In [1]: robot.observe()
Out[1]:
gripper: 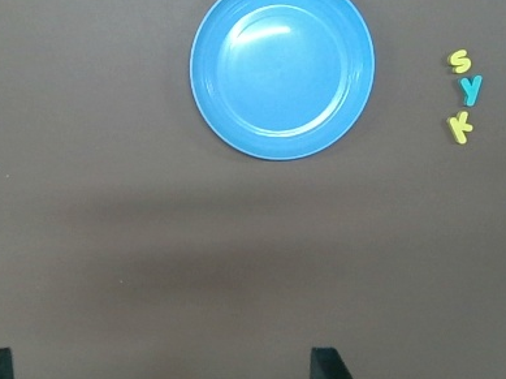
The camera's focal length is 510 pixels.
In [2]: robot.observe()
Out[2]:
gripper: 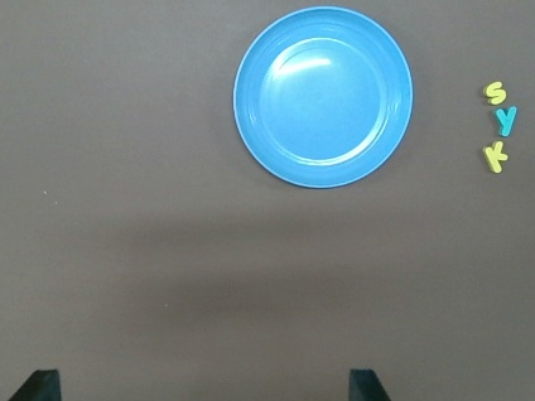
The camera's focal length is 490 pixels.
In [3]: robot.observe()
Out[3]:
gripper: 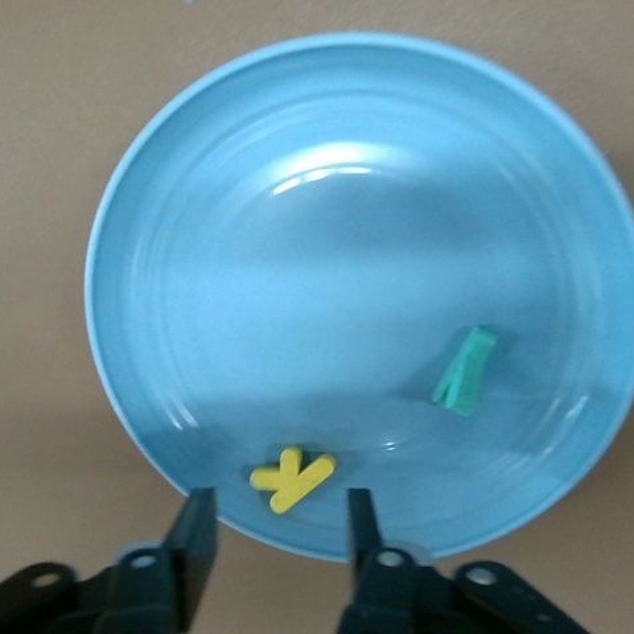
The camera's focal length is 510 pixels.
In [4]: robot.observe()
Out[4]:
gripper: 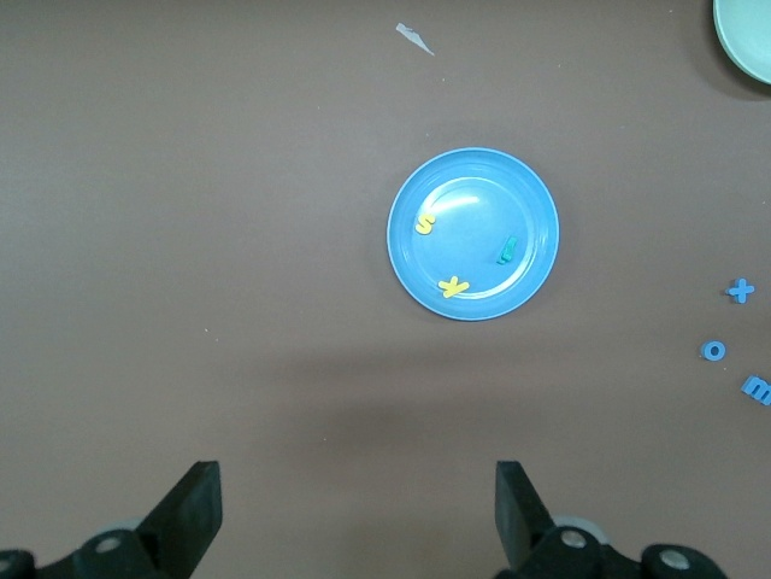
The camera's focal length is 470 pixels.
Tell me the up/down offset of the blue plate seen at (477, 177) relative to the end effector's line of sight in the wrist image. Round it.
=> up: 16 cm
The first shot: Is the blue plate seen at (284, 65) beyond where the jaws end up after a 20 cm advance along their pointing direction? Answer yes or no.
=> yes
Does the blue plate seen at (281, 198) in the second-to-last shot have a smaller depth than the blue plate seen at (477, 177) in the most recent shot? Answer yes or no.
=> yes
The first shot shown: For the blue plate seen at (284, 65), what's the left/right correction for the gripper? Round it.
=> right: 11 cm
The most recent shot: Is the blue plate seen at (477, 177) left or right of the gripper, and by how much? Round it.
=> right: 11 cm
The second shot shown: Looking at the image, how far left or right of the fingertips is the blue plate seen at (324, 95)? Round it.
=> right: 11 cm
